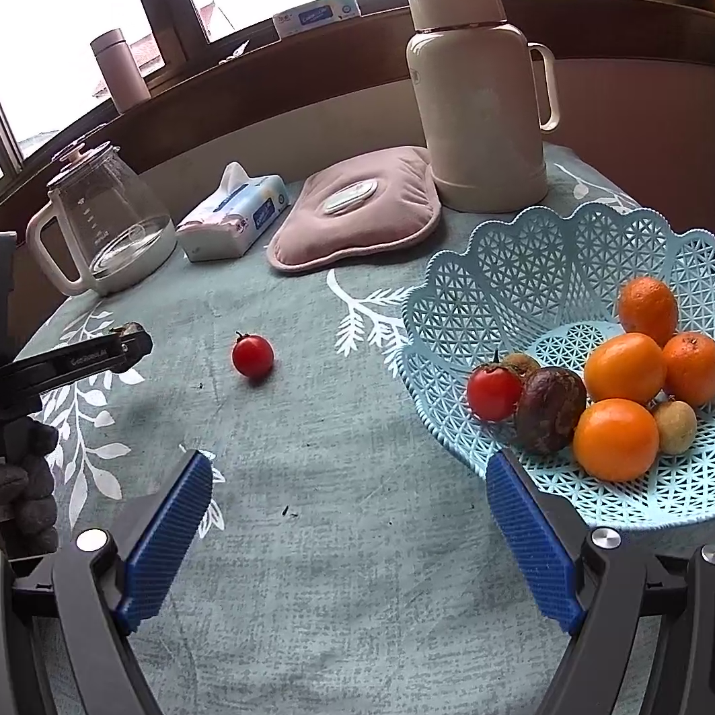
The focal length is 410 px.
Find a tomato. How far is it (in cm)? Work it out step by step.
Position in the image: (254, 356)
Opposite edges: (232, 349), (273, 363)
Size in the image = sqrt((273 - 232)^2 + (363 - 349)^2) = 43 px
Physical size ≈ 3.1 cm
Distance from the camera = focal length * physical size / size in the image = 410 * 3.1 / 43 = 29.6 cm
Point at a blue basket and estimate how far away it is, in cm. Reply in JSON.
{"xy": [535, 283], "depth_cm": 24.8}
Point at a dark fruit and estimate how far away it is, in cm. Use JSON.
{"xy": [553, 395], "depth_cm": 16.6}
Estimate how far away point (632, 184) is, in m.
0.578
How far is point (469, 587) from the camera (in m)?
0.148
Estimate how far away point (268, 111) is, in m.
0.559
